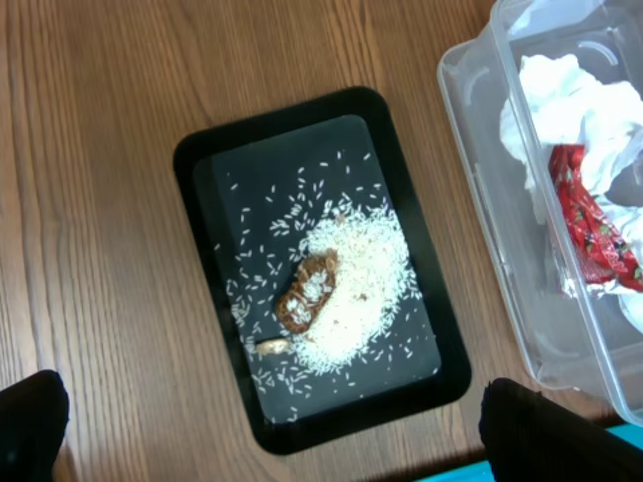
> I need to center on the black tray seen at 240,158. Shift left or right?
left
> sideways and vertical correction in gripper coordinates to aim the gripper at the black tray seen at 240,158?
left 3.3 centimeters / down 3.4 centimeters
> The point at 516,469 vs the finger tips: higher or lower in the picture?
lower
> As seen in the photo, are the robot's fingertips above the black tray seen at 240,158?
no
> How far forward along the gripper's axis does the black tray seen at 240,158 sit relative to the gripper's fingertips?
31.9 centimeters
